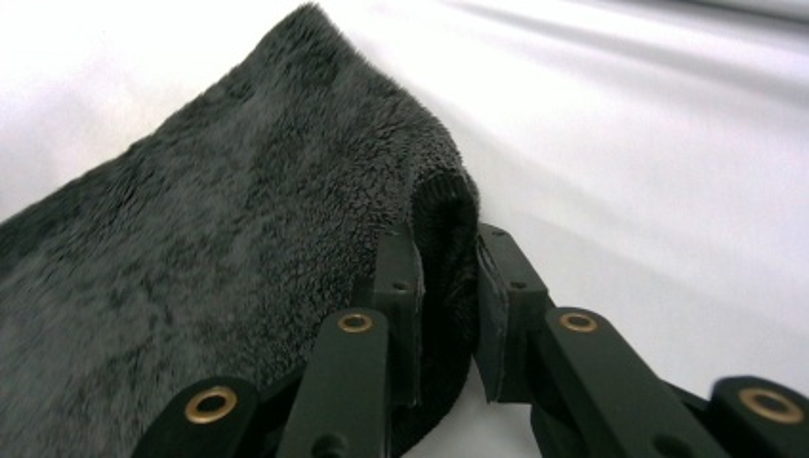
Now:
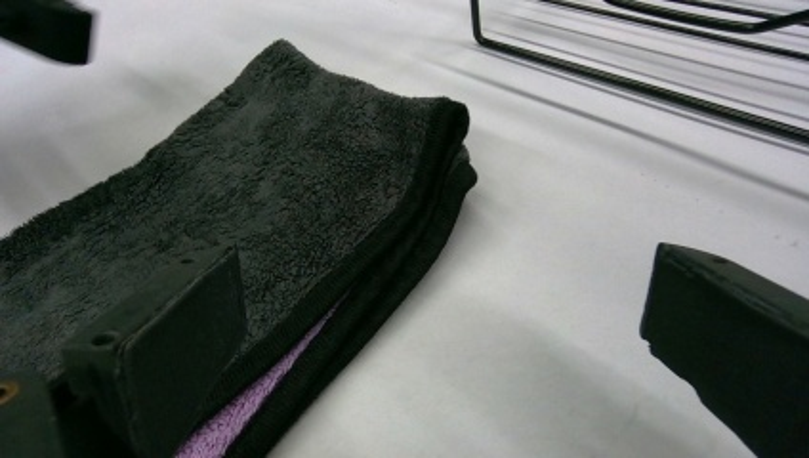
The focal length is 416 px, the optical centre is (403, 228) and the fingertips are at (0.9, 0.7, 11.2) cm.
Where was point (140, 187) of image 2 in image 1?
[109, 202]
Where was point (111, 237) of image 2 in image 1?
[69, 268]
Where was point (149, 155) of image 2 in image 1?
[130, 153]
